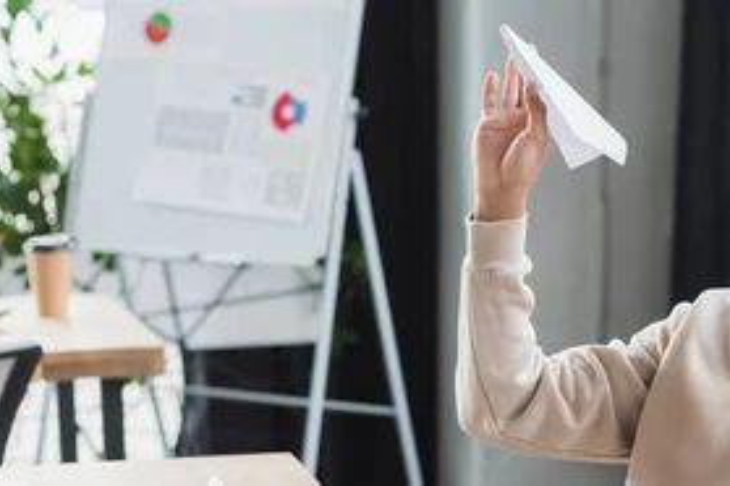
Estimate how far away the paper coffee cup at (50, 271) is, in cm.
324.0
